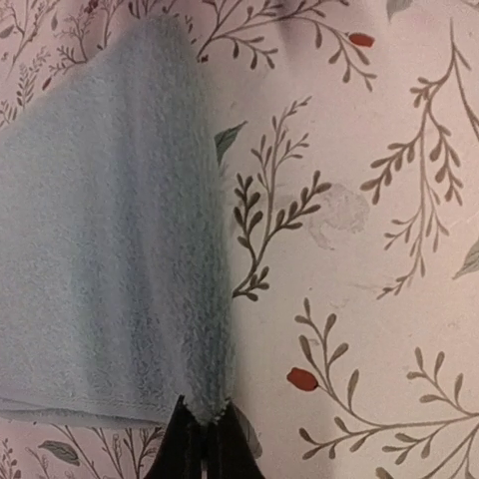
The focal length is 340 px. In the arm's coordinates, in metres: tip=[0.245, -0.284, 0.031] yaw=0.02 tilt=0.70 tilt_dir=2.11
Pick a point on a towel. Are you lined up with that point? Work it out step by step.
Towel: pixel (72, 288)
Going straight down, the gripper lands at: (233, 383)
Gap right in the picture ~ -0.079 m
Gap up in the picture ~ 0.035 m
Picture right, in the arm's axes = (cos(yaw), sin(yaw)) = (cos(0.02), sin(0.02)) = (1.000, 0.020)
Picture up, in the arm's axes = (-sin(yaw), cos(yaw)) = (-0.020, 1.000)
Move = gap right * picture right + gap up * picture up = -0.079 * (1.000, 0.020) + 0.035 * (-0.020, 1.000) = (-0.080, 0.033) m
New position = tip + move = (0.245, -0.284) + (-0.080, 0.033) = (0.165, -0.251) m
Distance to move = sqrt((-0.080)**2 + 0.033**2) = 0.087 m
Lined up (within 0.02 m)? 0.087 >= 0.02, so no
